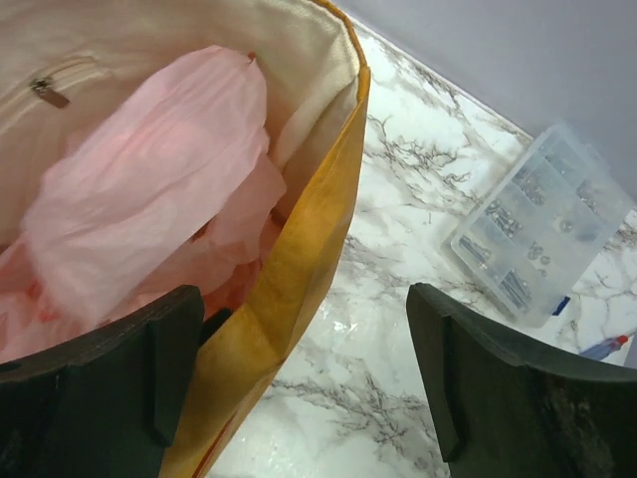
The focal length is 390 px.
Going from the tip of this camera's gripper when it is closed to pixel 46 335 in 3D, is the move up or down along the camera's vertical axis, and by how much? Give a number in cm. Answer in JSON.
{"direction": "down", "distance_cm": 2.3}

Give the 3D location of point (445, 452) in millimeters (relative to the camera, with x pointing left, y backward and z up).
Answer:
(-35, -110, -60)

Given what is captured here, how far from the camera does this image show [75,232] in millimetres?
159

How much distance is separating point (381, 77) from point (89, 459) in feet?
1.485

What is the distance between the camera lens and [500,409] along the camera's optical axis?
0.076 meters

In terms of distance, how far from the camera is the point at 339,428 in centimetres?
40.3

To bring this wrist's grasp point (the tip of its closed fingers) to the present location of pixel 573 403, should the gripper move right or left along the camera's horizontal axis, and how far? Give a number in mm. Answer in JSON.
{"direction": "right", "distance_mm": 41}

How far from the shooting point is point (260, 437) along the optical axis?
15.24 inches

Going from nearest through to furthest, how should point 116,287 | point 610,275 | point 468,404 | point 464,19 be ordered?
point 468,404 < point 116,287 < point 464,19 < point 610,275

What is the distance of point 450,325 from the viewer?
10.5 cm

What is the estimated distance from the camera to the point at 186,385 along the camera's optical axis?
13.0 cm

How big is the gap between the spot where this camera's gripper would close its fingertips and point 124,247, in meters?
0.077

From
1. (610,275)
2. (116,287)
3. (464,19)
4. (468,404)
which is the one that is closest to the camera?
(468,404)

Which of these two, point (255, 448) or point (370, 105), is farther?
point (370, 105)

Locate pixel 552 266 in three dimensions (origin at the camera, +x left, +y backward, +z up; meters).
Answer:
(-0.265, -0.442, -0.029)

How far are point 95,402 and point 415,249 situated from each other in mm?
390

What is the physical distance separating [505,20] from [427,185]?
0.175 m

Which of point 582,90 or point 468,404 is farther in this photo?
point 582,90

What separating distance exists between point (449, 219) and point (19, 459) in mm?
437

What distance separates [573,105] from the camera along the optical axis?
41.3cm

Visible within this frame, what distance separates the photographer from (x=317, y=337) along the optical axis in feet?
1.336

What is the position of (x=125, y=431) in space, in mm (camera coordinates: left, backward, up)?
(46, -90, -44)

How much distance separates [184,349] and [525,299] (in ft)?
1.340

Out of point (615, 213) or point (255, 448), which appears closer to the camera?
point (255, 448)

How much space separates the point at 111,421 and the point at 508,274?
432mm

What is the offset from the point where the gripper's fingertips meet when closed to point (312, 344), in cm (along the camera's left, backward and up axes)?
(0.3, -25.7, -8.7)

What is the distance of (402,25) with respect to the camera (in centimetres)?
43.1
